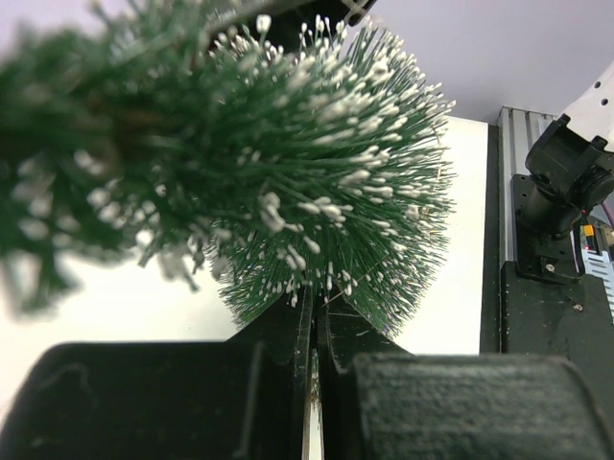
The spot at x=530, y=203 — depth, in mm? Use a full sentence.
The distance between the lens and the spot at x=530, y=203 is 493 millimeters.
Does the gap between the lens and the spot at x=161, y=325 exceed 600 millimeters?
no
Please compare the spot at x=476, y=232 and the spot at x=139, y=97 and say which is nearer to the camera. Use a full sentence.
Measured from the camera, the closer of the spot at x=476, y=232 and the spot at x=139, y=97 is the spot at x=139, y=97.
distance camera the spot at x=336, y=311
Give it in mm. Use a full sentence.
The camera sees the spot at x=336, y=311 at a depth of 97 millimeters.
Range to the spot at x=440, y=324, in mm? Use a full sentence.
The estimated depth of the spot at x=440, y=324 from the camera is 415 millimeters.
